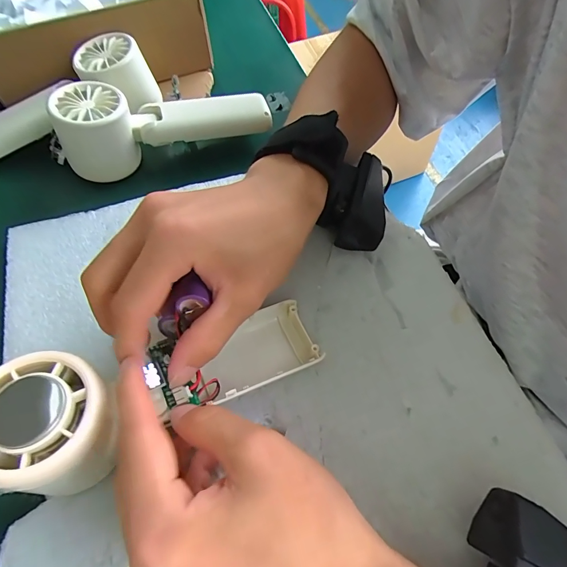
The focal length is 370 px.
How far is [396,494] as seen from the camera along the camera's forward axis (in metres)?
0.188

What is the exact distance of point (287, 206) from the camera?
0.193 meters

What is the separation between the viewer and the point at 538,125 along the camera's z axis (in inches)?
7.92

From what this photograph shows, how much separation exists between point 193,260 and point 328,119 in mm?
118

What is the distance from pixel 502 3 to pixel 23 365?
31.6 cm

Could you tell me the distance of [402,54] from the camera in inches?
10.68

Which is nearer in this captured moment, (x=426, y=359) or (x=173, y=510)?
(x=173, y=510)

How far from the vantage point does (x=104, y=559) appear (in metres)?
0.176

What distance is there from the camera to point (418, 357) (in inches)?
8.78

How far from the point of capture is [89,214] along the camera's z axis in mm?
278

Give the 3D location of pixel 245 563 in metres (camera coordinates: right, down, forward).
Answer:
(-0.012, 0.089, 0.119)

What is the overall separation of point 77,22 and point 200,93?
0.117 meters

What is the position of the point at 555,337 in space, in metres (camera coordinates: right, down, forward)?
(0.171, 0.034, 0.234)

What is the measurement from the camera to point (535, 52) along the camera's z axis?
0.727 feet

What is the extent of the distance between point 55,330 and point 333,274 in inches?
7.10

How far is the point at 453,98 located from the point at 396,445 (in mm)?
286

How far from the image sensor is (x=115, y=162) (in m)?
0.294

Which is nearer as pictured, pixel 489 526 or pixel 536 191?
pixel 489 526

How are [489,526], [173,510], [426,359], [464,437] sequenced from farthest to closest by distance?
[426,359], [464,437], [489,526], [173,510]

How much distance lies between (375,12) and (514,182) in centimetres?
18.3

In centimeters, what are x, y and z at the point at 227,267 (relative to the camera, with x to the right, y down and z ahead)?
(-2.6, -0.7, 17.7)

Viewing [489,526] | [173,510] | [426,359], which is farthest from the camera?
[426,359]

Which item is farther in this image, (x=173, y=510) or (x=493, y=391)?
(x=493, y=391)
